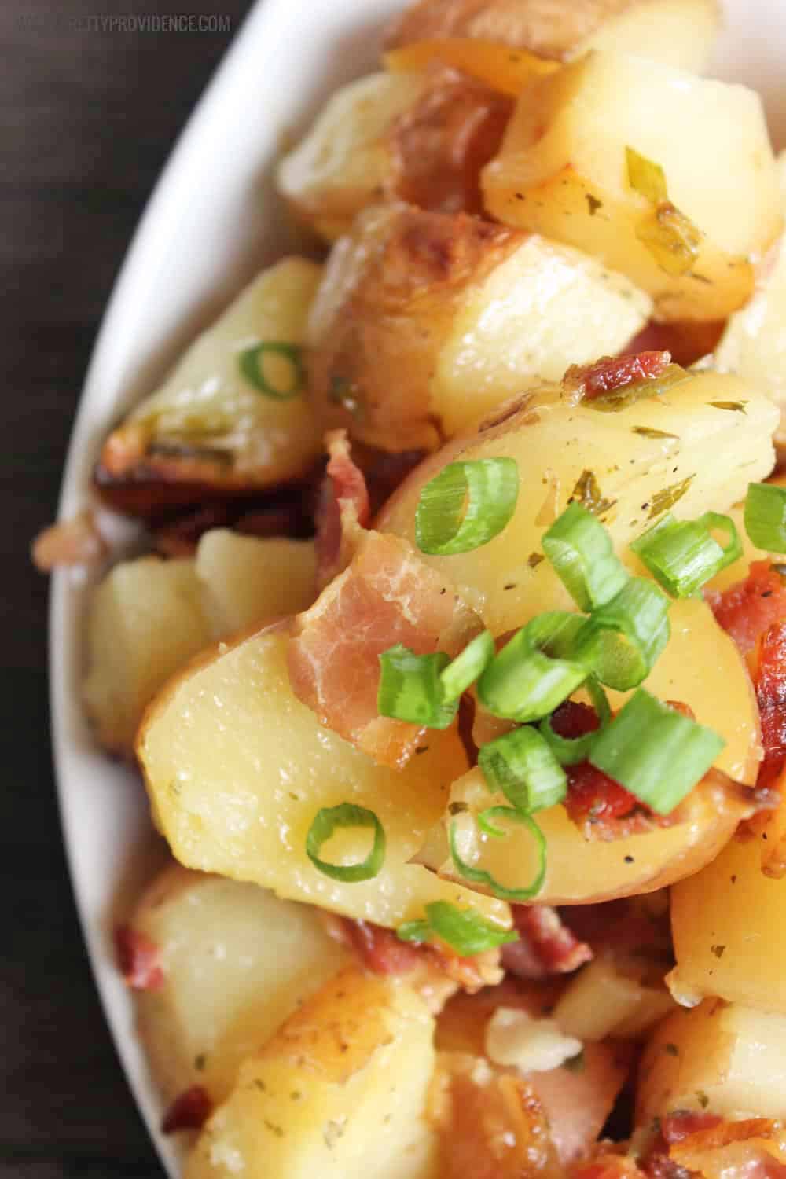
what length is the white potato flesh @ x=282, y=782
(in inches)
1.8 inches
I'm about to grab the chopped bacon piece @ x=369, y=631. How wide is it (inches)?
0.7 inches
How far into the scene is the white potato flesh @ x=282, y=782, counting from the camera (inches)?
8.0 inches
What's the actual width across the sliced green onion @ x=655, y=751 (inches)?
0.4 inches
